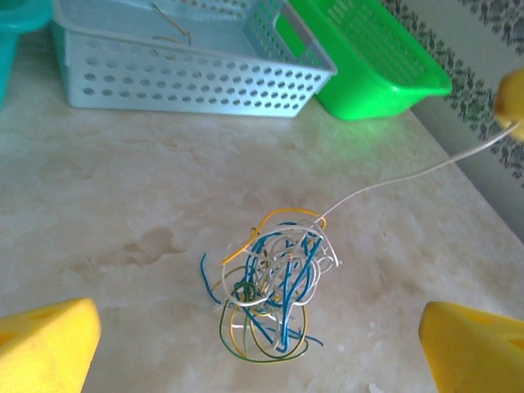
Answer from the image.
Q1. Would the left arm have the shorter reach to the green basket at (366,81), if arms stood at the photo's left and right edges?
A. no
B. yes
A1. A

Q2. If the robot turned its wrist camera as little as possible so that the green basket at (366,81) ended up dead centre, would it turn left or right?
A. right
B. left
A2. A

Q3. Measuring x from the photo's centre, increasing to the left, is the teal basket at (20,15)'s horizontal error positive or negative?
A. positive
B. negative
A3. A

